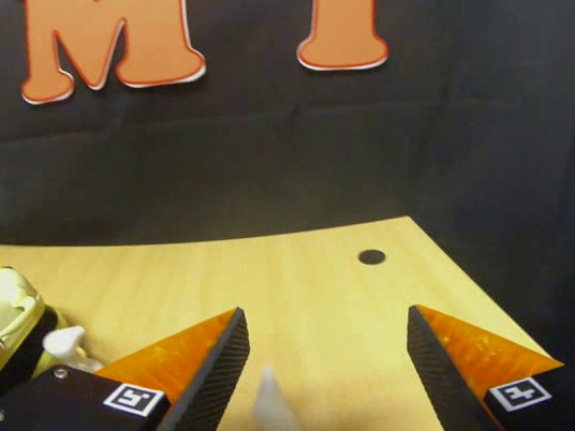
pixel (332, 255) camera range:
643 mm
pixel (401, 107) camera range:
586 mm
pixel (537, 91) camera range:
480 mm
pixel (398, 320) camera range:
469 mm
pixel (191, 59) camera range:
481 mm
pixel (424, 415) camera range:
311 mm
